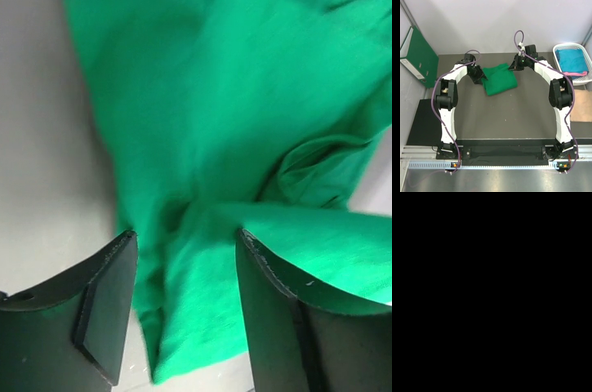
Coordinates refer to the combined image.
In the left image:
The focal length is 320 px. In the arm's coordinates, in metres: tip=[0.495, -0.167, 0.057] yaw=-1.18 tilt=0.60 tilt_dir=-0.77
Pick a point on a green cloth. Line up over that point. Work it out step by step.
Green cloth: pixel (244, 123)
Where the gripper would land: (168, 219)
Offset right in the picture ≈ 0.051 m
Offset up in the picture ≈ 0.036 m
Picture right, in the arm's axes = (cos(yaw), sin(yaw)) = (cos(-1.18), sin(-1.18)) = (0.381, -0.925)
Picture up, in the arm's axes = (-sin(yaw), cos(yaw)) = (0.925, 0.381)
Move = offset right × picture right + offset up × picture up = 0.051 × (0.381, -0.925) + 0.036 × (0.925, 0.381) = (0.053, -0.033) m
Target = tip + move = (0.495, -0.167) + (0.053, -0.033) = (0.548, -0.200) m
Length of the move = √(0.053² + (-0.033)²) = 0.062 m
Lined up before the move (within 0.02 m)? 0.062 ≥ 0.02, so no
